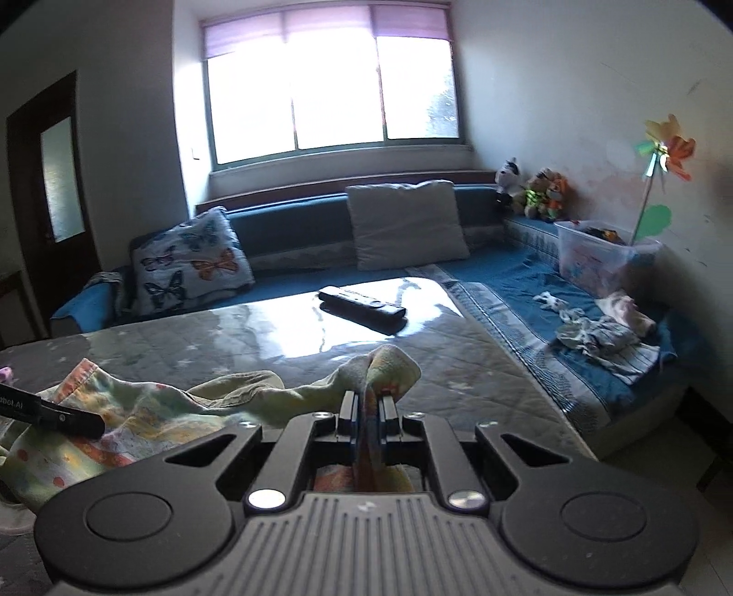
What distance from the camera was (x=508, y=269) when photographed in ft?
4.935

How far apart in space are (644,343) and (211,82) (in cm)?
314.8

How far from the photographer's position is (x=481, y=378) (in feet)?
1.122

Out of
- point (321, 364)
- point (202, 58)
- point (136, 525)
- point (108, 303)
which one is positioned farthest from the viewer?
point (202, 58)

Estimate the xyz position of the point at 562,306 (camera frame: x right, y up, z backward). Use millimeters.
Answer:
(703, 44, -1081)

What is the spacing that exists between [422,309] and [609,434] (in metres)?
0.690

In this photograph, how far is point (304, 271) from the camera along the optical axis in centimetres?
182.2

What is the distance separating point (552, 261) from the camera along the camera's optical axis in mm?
1461

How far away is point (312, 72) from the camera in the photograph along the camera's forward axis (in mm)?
2159

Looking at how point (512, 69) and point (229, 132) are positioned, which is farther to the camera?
point (229, 132)

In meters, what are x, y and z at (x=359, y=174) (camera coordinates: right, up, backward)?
(-0.048, 1.091, -2.446)

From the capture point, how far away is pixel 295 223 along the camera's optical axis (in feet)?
5.929

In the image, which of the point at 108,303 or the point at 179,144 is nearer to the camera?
the point at 108,303

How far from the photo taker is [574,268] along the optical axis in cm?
122.3

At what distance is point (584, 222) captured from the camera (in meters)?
1.314

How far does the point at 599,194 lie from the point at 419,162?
152.8 cm

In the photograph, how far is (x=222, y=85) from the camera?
209.1cm

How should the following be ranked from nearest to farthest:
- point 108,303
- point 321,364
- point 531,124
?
1. point 321,364
2. point 108,303
3. point 531,124

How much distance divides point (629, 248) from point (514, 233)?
88.6 cm

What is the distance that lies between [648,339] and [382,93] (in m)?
2.512

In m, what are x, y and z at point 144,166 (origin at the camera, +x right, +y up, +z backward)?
(-1.378, 0.943, -1.635)

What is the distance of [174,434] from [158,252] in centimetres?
174.5

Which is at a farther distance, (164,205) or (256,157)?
(256,157)
